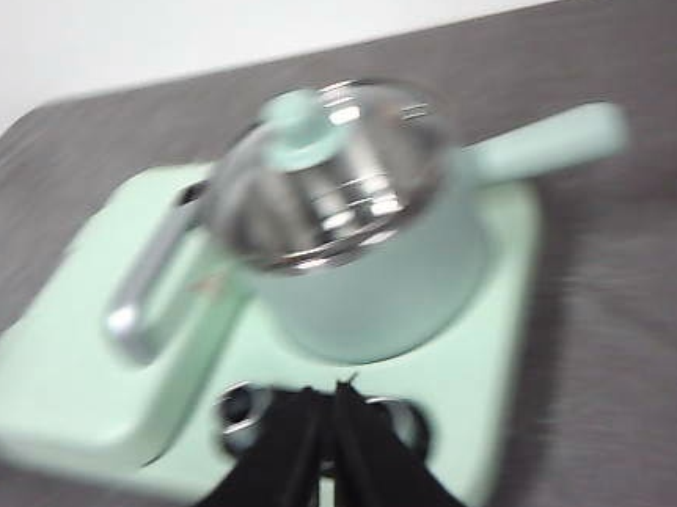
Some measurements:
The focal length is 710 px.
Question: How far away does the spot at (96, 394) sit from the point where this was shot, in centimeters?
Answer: About 42.9 cm

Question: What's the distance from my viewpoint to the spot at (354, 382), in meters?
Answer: About 0.405 m

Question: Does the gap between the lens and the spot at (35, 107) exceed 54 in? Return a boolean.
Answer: False

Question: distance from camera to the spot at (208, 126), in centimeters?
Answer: About 81.7 cm

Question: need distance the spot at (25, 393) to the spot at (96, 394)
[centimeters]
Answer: About 6.1 cm

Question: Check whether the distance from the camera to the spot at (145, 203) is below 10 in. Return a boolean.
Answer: False

